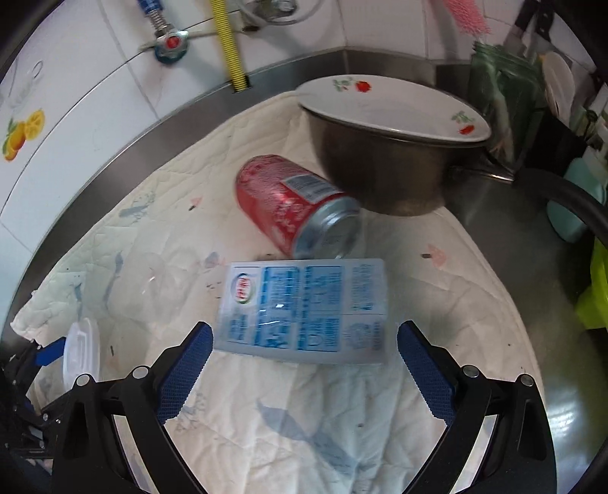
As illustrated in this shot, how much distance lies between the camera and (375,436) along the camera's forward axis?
0.384 feet

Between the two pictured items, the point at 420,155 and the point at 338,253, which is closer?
the point at 420,155

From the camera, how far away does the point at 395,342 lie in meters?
0.149

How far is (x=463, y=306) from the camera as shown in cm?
14.9

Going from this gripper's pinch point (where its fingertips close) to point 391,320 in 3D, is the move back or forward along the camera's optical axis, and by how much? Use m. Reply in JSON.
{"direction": "forward", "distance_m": 0.029}

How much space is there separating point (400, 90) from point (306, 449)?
1.180 feet

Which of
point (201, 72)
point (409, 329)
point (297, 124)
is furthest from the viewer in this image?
point (297, 124)

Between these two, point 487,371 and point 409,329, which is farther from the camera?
point 487,371

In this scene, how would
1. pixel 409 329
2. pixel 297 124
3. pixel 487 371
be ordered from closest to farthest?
pixel 409 329
pixel 487 371
pixel 297 124

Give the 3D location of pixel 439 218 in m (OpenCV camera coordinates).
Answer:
(0.130, -0.039, 0.195)

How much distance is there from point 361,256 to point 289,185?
0.083m

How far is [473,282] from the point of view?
157 mm

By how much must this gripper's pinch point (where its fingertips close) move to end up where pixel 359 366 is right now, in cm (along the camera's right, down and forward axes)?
(3.8, 3.8, 1.7)

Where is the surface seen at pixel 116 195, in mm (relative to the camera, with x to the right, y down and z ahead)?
(-259, -88, 239)

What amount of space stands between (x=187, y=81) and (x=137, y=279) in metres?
0.266

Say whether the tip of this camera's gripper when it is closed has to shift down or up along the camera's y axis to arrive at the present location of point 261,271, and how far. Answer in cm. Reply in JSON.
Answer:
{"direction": "up", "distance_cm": 2.9}

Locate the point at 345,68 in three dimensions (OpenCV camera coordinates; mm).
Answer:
(68, -310, 283)

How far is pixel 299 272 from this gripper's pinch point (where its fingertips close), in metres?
0.030

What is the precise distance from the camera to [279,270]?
14.2 centimetres

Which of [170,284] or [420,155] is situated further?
[170,284]

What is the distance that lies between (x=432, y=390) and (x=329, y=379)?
0.090 metres

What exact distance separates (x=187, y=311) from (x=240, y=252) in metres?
0.078

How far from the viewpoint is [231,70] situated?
22.4 centimetres

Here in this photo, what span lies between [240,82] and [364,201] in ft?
0.758

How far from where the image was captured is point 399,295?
0.166m

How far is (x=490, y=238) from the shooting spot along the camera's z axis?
178 millimetres

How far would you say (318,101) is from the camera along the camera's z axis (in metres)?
0.186
